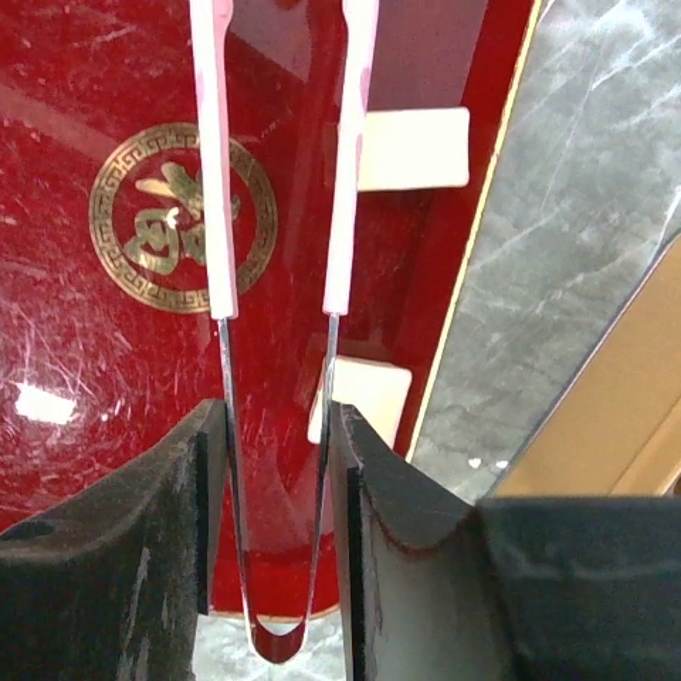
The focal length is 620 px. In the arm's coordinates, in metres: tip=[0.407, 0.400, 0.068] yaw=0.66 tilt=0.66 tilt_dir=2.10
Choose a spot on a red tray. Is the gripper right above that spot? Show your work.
Red tray: pixel (19, 102)
Spot straight below the gripper: (271, 362)
Gap right in the picture ≈ -0.070 m
Gap up in the picture ≈ 0.078 m
Picture right, in the arm's axes = (cos(yaw), sin(yaw)) = (cos(0.66), sin(0.66)) = (0.790, 0.613)
Picture up, in the arm's axes = (-sin(yaw), cos(yaw)) = (-0.613, 0.790)
Move = gap right × picture right + gap up × picture up = -0.070 × (0.790, 0.613) + 0.078 × (-0.613, 0.790) = (-0.103, 0.019) m
New position = tip + move = (0.407, 0.400) + (-0.103, 0.019) = (0.304, 0.419) m
Distance to move = √((-0.103)² + 0.019²) = 0.105 m
Lined up (within 0.02 m)? 0.105 ≥ 0.02, so no
